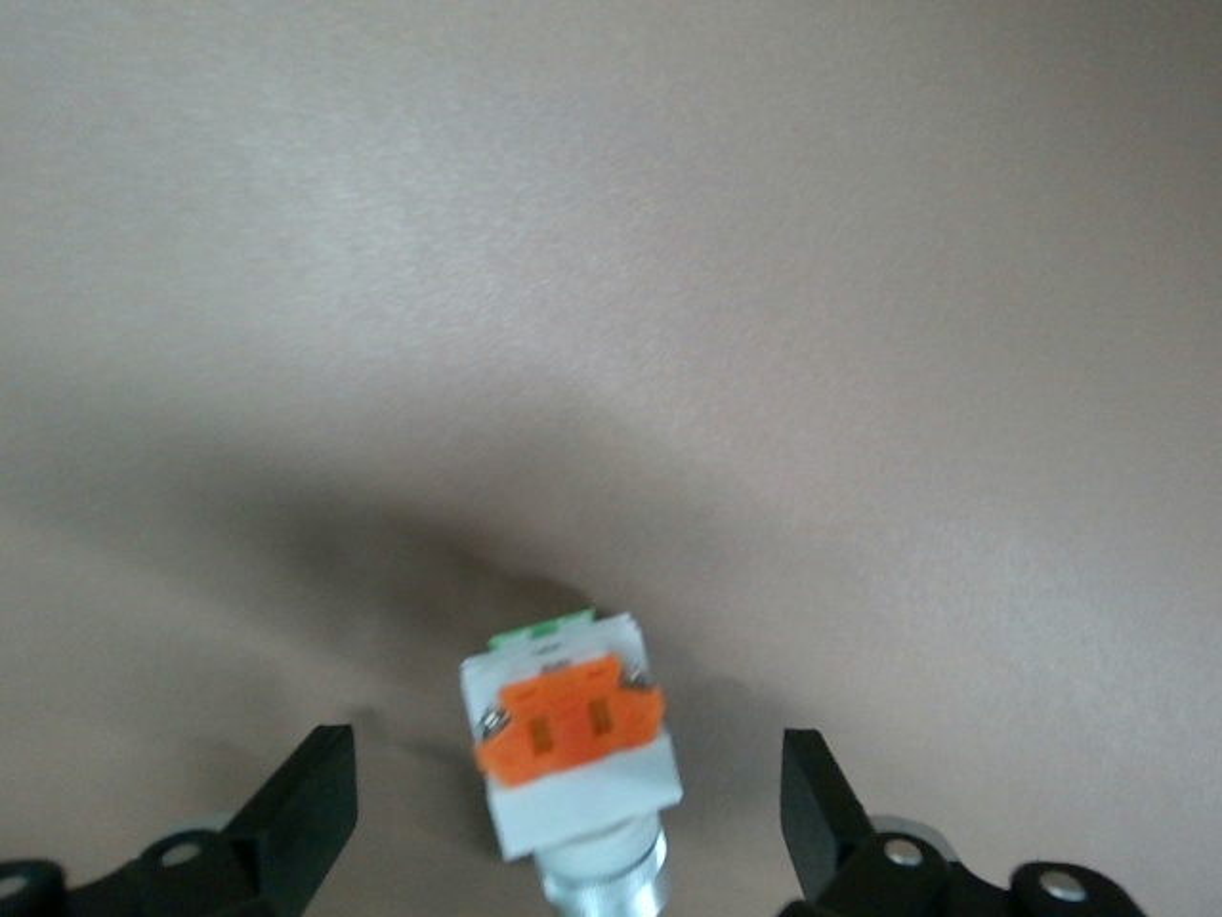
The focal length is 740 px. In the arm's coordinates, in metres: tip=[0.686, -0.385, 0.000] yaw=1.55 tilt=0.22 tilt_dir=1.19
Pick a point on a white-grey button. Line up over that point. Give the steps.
White-grey button: pixel (573, 757)
Going straight down, the gripper lands at: (570, 746)
Offset right in the image ~ -0.002 m
Offset up in the image ~ 0.008 m
Image right, in the arm's axes = (cos(yaw), sin(yaw)) = (cos(1.55), sin(1.55)) = (0.021, 1.000)
Image up, in the arm's axes = (-sin(yaw), cos(yaw)) = (-1.000, 0.021)
Move = offset right * image right + offset up * image up = -0.002 * (0.021, 1.000) + 0.008 * (-1.000, 0.021) = (-0.008, -0.002) m
Target = tip + move = (0.686, -0.385) + (-0.008, -0.002) = (0.678, -0.387) m
Distance to move = sqrt((-0.008)**2 + (-0.002)**2) = 0.008 m
Lined up already (within 0.02 m)? 0.008 < 0.02, so yes
